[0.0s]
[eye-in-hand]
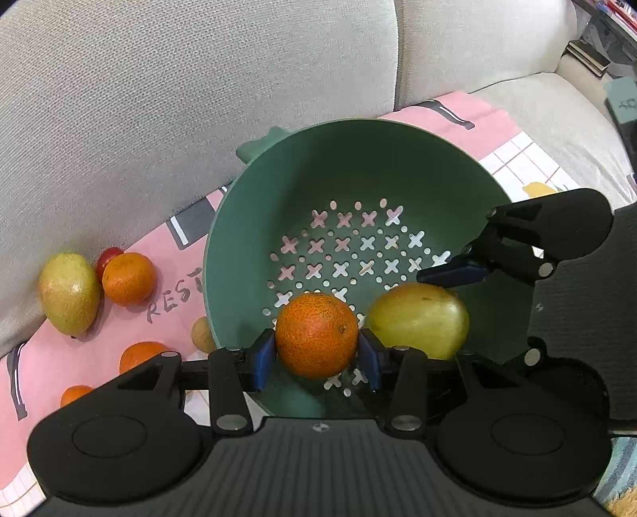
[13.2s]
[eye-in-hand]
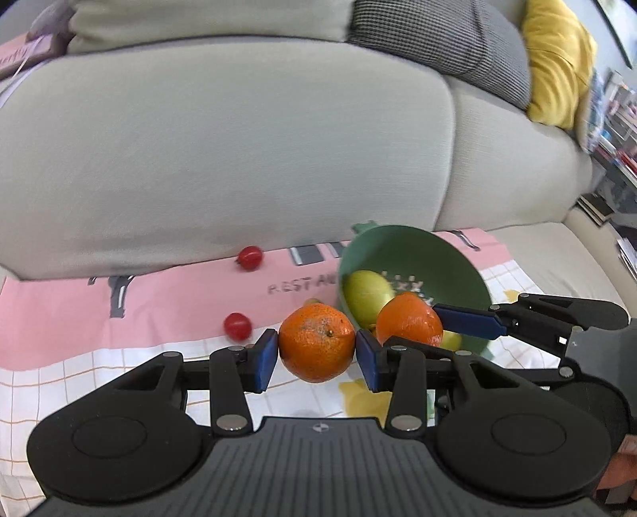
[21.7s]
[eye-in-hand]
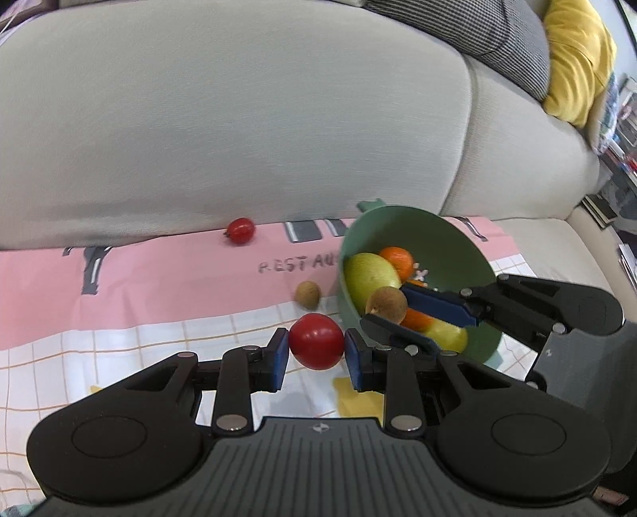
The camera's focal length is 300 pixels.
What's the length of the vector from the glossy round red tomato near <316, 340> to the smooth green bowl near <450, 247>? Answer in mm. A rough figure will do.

Approximately 253 mm.

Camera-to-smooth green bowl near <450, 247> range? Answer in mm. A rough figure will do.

I'd say 327 mm.

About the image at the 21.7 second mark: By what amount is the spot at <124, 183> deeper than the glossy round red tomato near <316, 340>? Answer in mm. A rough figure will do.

Just about 114 mm.

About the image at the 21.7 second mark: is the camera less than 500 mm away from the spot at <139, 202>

yes

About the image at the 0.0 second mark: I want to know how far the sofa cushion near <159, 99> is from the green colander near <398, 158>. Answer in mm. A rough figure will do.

Around 176 mm, point to point.

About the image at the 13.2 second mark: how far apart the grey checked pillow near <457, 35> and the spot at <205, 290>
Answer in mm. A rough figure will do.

That's roughly 530 mm.

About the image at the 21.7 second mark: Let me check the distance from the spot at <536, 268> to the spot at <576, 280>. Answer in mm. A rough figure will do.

Around 171 mm.

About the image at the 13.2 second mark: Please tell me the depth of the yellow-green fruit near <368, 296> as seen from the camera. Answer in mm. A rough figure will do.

Somewhere near 303 mm.

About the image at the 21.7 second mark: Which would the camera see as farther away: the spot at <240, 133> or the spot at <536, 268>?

It's the spot at <536, 268>.

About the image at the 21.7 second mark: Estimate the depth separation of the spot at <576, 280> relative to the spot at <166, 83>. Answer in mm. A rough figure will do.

Depth difference is 277 mm.

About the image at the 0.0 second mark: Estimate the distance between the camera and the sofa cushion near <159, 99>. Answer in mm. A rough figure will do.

It's 161 mm away.

